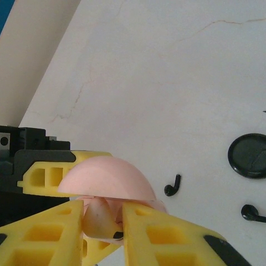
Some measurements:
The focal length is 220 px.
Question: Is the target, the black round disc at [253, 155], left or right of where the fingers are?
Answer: right

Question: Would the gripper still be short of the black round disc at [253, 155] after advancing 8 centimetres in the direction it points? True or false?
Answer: true

